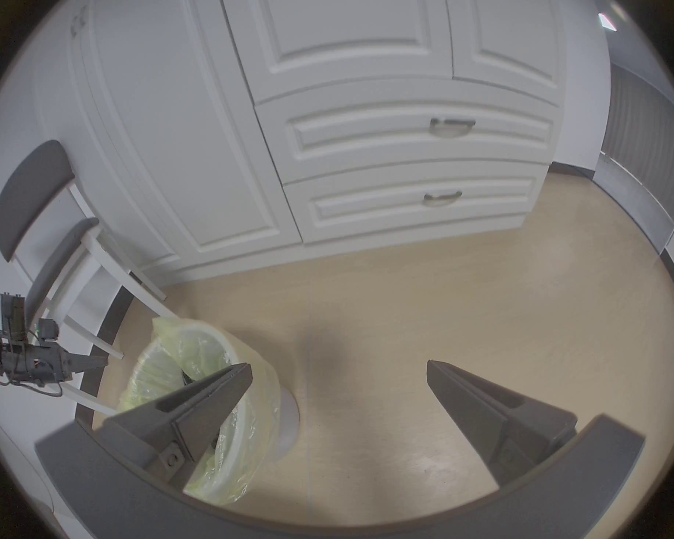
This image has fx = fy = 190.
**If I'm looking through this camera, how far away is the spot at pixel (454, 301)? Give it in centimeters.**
about 43.1 cm

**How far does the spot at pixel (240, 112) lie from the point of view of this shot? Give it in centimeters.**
about 28.1 cm

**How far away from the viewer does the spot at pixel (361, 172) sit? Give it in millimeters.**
about 399 mm

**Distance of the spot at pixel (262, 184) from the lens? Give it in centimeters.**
about 40.6 cm

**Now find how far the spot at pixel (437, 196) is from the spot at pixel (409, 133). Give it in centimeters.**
about 18.3 cm

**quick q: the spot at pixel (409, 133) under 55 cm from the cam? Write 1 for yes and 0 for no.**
1

